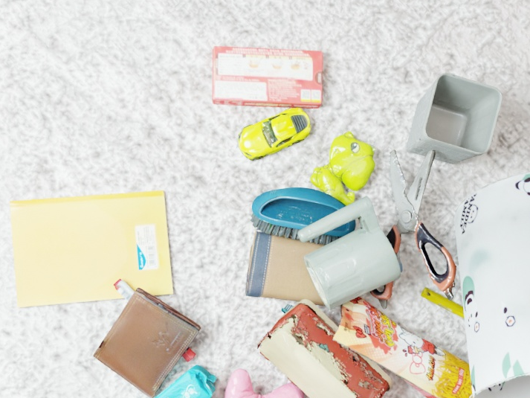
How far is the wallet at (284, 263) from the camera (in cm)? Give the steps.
Edge pixels: (245, 294), (318, 294)
True size across the view ≈ 10.0 cm
Size in the image = 318 - 245 = 73 px
Focal length ≈ 680 px
Depth = focal length × true size / size in the image = 680 × 10.0 / 73 = 93.2 cm
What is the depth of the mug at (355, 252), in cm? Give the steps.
Edge pixels: (330, 214), (368, 292)
True size across the view ≈ 11.4 cm
Size in the image = √((368 - 330)² + (292 - 214)²) = 87 px
Depth = focal length × true size / size in the image = 680 × 11.4 / 87 = 89.1 cm
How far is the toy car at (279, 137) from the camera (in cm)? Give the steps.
Edge pixels: (239, 149), (310, 119)
True size across the view ≈ 10.5 cm
Size in the image = √((310 - 239)² + (149 - 119)²) = 77 px
Depth = focal length × true size / size in the image = 680 × 10.5 / 77 = 92.7 cm
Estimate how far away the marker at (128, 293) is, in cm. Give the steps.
Edge pixels: (116, 281), (193, 359)
True size across the view ≈ 14.8 cm
Size in the image = √((193 - 116)² + (359 - 281)²) = 110 px
Depth = focal length × true size / size in the image = 680 × 14.8 / 110 = 91.5 cm
